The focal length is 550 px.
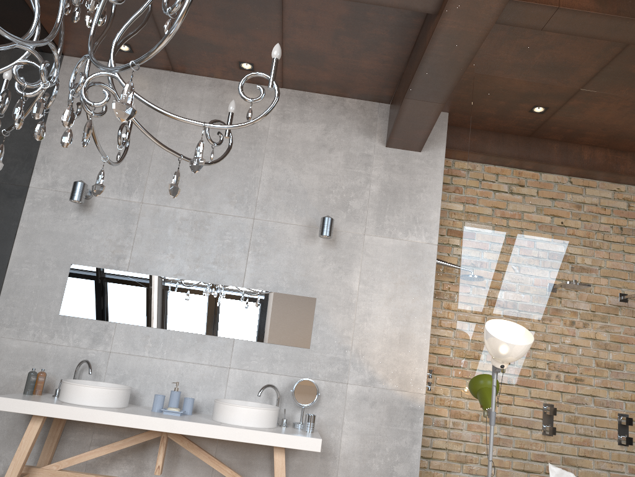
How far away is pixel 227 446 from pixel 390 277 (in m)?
1.70

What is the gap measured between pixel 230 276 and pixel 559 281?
2.31 m

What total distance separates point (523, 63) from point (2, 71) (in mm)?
3154

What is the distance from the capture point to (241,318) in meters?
4.07

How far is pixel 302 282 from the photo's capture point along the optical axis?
4161 millimetres

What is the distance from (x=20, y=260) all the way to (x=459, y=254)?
348cm

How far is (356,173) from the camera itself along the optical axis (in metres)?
4.38

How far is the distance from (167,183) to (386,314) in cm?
196

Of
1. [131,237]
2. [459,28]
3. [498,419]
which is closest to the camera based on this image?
[459,28]

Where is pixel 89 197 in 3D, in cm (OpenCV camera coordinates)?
(-173, -31, 418)

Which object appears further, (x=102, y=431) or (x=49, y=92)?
(x=49, y=92)

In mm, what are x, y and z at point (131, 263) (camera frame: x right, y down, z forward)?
(-1395, 183, 4118)

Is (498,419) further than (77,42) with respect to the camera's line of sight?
No

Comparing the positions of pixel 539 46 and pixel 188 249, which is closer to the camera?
pixel 539 46

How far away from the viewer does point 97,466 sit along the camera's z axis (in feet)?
12.4

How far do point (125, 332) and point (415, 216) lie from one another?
2.36 metres

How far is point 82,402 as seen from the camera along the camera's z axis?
11.3 feet

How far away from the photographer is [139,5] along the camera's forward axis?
12.1 feet

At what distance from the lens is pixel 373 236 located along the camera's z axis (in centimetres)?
427

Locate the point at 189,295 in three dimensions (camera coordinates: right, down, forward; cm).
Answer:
(-95, 43, 408)

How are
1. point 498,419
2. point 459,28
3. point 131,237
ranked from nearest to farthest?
1. point 459,28
2. point 498,419
3. point 131,237

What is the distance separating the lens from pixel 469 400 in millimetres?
3420

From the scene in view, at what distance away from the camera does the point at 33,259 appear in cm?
408
